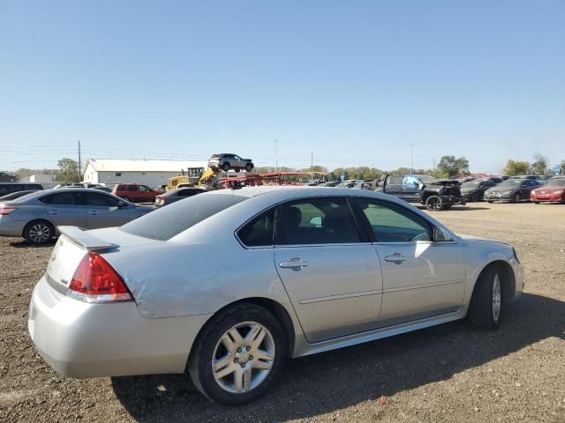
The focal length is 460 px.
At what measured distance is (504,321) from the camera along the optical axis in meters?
5.00

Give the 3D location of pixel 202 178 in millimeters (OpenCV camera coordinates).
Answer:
(-5621, -2329, 32031)

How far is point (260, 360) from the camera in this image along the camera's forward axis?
3.26m

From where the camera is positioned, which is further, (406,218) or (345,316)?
(406,218)

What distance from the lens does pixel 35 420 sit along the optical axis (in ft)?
9.72

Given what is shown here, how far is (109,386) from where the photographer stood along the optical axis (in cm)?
347

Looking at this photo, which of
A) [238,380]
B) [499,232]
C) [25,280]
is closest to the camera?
[238,380]

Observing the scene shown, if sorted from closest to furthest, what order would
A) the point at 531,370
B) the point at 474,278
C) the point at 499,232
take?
the point at 531,370 < the point at 474,278 < the point at 499,232

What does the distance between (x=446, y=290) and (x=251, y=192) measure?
206 cm

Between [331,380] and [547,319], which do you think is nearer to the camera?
[331,380]

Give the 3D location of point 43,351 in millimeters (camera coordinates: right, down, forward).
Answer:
(-1526, 894, 2908)

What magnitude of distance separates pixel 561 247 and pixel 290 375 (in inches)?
353

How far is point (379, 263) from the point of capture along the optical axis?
3814 mm

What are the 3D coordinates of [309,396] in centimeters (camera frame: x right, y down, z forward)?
(20, 135, 332)

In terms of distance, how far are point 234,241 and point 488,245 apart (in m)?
2.95

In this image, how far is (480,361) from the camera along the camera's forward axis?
3918 millimetres

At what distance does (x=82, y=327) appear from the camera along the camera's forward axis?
2730mm

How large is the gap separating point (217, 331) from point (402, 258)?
5.88 feet

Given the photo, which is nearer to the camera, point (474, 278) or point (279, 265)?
point (279, 265)

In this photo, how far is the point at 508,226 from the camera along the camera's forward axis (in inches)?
589

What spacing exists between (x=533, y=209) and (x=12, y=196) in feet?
76.0

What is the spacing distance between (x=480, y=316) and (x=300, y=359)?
6.30ft

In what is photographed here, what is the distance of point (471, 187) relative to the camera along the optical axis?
98.2ft
